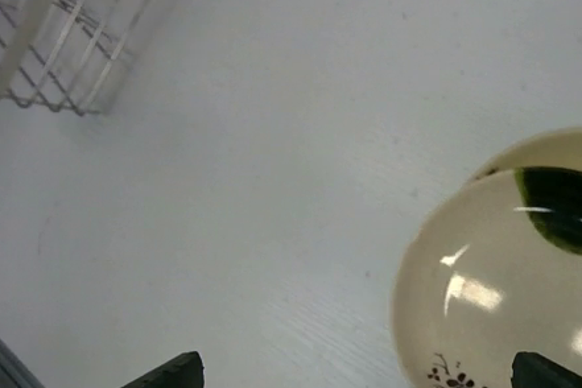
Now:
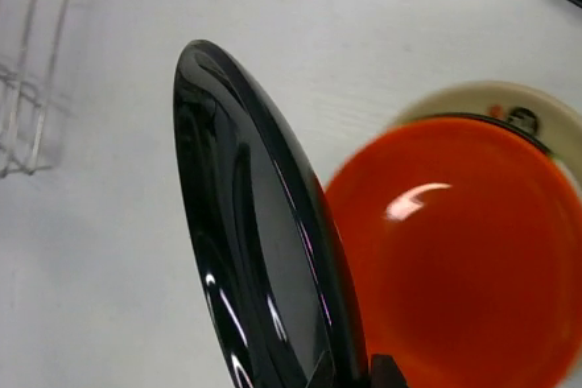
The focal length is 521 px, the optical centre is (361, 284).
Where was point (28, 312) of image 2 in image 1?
[54, 258]
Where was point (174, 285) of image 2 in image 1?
[229, 260]
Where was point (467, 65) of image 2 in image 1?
[579, 113]
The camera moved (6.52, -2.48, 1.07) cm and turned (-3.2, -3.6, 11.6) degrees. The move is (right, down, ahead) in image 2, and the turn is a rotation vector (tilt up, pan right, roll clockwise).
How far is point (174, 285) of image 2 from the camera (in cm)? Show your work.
Same point in image 1: (229, 260)
Lens distortion: small
Without the rotation = (229, 260) rotated by (3.2, 3.6, -11.6) degrees = (258, 255)
Parallax in x = 258 - 174 = 84 px
Pixels from centre = 258 - 361 = -103 px
Depth = (focal length * move right - pixels from centre * move ahead) / parallax = (521 * 6.52 - (-103) * 1.07) / 84 = (3396.92 - (-110.21)) / 84 = 3507.13 / 84 = 41.8 cm
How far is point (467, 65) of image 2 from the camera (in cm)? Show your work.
Same point in image 1: (579, 113)
Lens distortion: small
Without the rotation = (579, 113) rotated by (3.2, 3.6, -11.6) degrees = (580, 29)
Parallax in x = 580 - 467 = 113 px
Pixels from centre = 580 - 361 = 219 px
Depth = (focal length * move right - pixels from centre * move ahead) / parallax = (521 * 6.52 - 219 * 1.07) / 113 = (3396.92 - 234.33) / 113 = 3162.59 / 113 = 28.0 cm
